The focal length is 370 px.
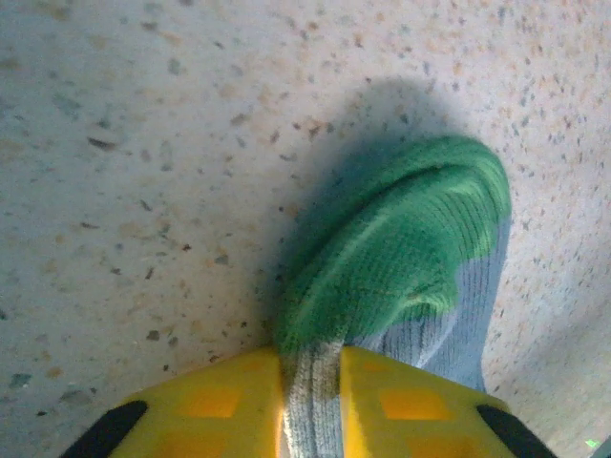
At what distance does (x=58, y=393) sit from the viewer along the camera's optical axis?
0.067m

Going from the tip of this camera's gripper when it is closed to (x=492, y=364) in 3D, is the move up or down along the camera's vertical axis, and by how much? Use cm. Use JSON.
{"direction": "down", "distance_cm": 2.6}

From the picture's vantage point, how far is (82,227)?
0.198 feet

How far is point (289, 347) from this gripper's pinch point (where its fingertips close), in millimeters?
12

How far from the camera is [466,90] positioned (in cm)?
9.8

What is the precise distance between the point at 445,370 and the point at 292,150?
0.094 meters

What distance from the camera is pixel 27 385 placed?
63 millimetres

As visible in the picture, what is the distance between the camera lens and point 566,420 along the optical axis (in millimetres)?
261

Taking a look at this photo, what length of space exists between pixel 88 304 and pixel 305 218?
45 millimetres

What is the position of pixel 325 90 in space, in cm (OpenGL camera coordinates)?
(0.4, 2.8, -7.6)

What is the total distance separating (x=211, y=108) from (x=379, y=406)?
59mm

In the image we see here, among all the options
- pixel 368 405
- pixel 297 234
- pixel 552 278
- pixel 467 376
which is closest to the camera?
pixel 368 405

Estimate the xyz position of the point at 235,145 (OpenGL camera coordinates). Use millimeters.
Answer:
(-13, 16, -70)

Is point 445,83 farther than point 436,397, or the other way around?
point 445,83

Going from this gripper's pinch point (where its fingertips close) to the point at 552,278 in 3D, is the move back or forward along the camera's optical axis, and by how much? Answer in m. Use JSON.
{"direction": "forward", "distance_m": 0.075}

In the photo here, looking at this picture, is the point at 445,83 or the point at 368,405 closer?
the point at 368,405

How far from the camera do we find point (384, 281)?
0.090m

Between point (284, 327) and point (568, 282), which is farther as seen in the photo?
point (568, 282)

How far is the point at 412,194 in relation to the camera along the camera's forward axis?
0.089m

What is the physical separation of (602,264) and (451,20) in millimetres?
181

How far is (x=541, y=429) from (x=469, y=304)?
7.27 inches

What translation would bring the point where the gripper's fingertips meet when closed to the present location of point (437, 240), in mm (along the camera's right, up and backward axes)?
(34, 31, -6)

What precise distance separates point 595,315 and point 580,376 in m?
0.054

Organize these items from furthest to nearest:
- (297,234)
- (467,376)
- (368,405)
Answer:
(467,376) → (297,234) → (368,405)

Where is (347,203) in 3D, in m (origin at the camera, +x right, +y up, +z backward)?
(0.010, 0.006, -0.086)

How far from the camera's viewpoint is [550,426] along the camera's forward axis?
9.64 inches

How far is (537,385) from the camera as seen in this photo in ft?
0.672
